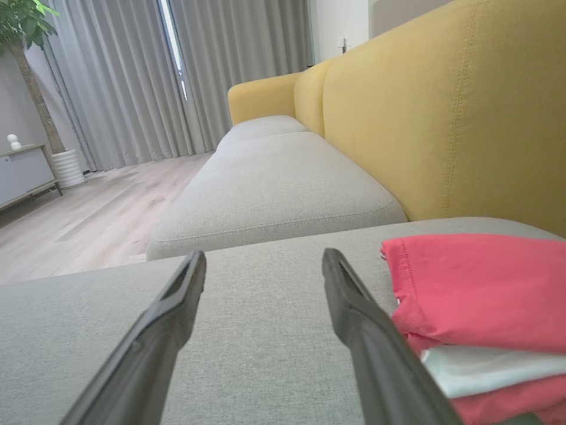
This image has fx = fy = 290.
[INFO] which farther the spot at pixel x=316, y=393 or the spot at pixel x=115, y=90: the spot at pixel x=115, y=90
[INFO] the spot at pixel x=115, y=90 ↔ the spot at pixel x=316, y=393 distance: 404 centimeters
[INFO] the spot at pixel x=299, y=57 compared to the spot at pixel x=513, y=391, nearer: the spot at pixel x=513, y=391
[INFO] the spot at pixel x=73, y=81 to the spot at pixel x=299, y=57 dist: 262 centimeters
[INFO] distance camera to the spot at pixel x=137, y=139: 356 centimeters
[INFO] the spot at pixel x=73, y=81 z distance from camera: 327 centimeters
